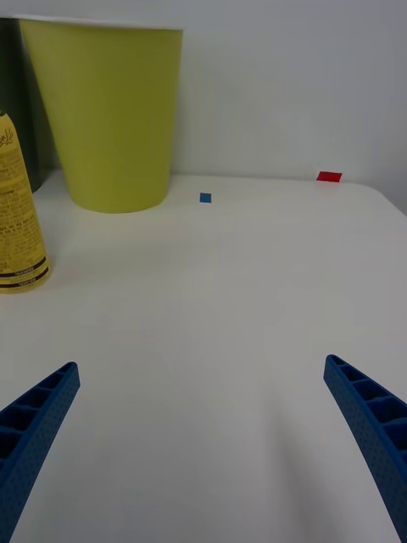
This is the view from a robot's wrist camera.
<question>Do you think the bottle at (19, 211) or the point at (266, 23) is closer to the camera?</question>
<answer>The bottle at (19, 211) is nearer.</answer>
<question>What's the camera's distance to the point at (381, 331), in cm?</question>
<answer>Depth: 32.4 centimeters.</answer>
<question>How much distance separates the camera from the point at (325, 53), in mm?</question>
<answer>The camera is 519 millimeters from the point at (325, 53).</answer>
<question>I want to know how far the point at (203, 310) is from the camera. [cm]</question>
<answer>I'd say 33.4 centimeters.</answer>
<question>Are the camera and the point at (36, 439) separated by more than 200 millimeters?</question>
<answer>nope</answer>
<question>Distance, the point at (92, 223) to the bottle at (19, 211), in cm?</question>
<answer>roughly 16.7 centimeters</answer>
